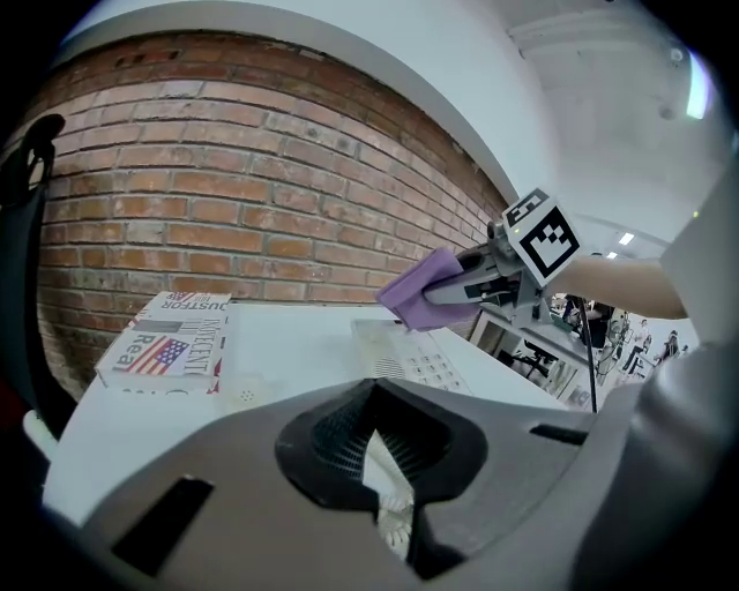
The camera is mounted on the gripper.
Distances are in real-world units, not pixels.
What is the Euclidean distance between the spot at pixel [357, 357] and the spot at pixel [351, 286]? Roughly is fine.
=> 27 centimetres
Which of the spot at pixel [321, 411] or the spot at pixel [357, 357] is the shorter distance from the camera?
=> the spot at pixel [321, 411]
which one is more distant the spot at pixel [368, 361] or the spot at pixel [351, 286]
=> the spot at pixel [351, 286]
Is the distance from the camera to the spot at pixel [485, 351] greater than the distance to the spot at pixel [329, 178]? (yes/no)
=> yes
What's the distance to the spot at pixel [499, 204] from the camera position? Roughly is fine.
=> 86 centimetres
